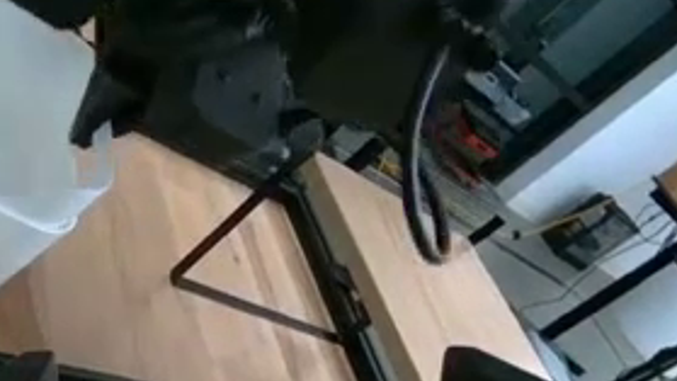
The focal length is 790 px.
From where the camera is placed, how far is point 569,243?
4.30 meters

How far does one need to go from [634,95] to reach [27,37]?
4.05 metres

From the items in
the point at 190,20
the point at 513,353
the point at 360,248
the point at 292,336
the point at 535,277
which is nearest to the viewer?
the point at 190,20

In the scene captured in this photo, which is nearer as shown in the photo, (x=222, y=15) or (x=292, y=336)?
(x=222, y=15)

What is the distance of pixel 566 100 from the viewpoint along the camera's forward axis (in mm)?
4263

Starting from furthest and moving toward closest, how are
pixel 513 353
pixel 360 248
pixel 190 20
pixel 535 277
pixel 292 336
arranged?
pixel 535 277, pixel 292 336, pixel 513 353, pixel 360 248, pixel 190 20

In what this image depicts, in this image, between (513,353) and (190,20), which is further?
(513,353)

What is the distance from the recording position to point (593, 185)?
4.36m

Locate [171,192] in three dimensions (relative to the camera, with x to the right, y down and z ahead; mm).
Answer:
(-145, 2, 665)

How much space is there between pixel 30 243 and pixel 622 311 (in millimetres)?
3752

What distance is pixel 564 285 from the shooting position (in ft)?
13.52

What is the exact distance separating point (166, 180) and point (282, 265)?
0.14 meters

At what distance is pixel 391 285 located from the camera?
475 millimetres

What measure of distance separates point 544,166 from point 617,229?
18.25 inches

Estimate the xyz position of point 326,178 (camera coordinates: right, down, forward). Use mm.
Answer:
(-10, -7, 520)

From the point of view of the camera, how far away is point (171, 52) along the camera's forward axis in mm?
354

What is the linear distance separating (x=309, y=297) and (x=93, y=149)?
37.9 centimetres

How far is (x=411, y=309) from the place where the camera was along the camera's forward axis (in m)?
0.47

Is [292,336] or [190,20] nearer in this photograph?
[190,20]

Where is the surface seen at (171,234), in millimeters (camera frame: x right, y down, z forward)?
(-136, 35, 621)

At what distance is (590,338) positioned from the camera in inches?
150.78

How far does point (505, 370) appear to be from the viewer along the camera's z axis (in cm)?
10.0

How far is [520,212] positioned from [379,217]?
3.94m
